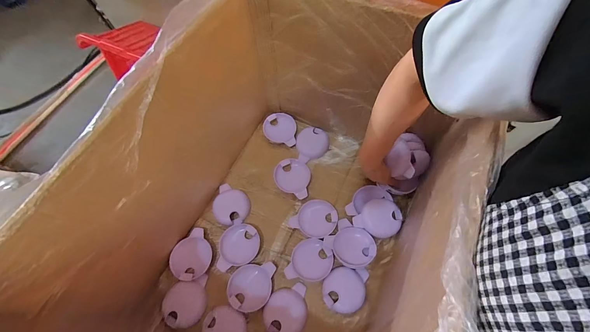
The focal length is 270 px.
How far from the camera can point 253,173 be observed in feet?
2.292

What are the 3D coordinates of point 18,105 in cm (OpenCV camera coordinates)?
(-184.0, -40.0, 180.9)

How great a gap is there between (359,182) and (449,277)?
441 millimetres

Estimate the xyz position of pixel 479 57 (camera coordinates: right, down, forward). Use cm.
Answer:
(15.3, -9.0, 22.6)

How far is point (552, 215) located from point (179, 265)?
0.604m

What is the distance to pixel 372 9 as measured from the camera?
1.396 feet

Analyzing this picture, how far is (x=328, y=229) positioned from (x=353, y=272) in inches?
4.05

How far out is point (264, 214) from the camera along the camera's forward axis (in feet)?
2.139

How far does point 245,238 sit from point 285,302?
0.159 m

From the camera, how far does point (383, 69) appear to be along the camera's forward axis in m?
0.505

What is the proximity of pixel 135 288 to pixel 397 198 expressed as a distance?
57.5 centimetres

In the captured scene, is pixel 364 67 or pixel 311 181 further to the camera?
pixel 311 181

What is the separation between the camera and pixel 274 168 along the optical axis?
0.702 meters

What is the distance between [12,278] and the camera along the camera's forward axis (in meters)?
0.304

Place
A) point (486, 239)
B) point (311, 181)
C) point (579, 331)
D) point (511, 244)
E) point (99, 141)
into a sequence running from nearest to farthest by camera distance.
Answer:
point (579, 331) → point (511, 244) → point (486, 239) → point (99, 141) → point (311, 181)

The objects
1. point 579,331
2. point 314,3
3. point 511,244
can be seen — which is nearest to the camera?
point 579,331

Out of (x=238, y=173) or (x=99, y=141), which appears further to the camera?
(x=238, y=173)

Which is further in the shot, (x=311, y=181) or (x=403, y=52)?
(x=311, y=181)

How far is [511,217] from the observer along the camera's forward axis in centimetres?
21.3

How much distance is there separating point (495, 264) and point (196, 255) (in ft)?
1.789

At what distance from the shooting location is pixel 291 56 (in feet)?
1.872

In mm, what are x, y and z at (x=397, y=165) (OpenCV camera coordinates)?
(216, -2, 575)

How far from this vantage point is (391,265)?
21.00 inches
